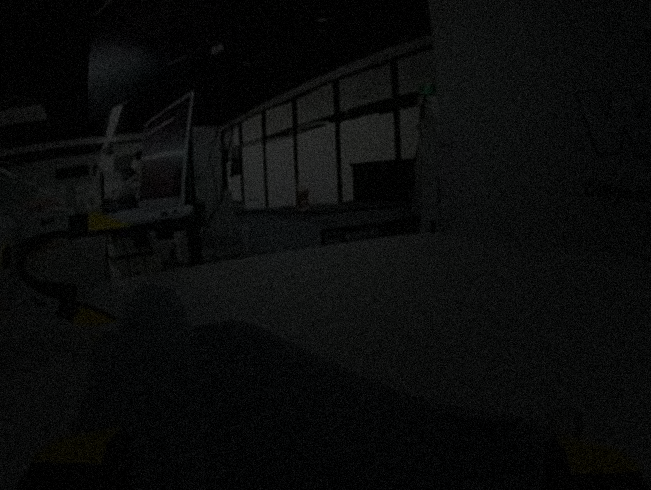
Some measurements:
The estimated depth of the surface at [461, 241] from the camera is 1.059 m.
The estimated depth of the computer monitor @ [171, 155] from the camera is 0.767 m.
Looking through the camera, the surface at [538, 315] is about 0.412 m away.
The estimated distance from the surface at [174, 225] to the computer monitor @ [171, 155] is 0.164 m.
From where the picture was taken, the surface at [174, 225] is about 0.730 m away.
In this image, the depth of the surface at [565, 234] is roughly 2.241 m.
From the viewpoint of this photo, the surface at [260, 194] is 5.999 m away.
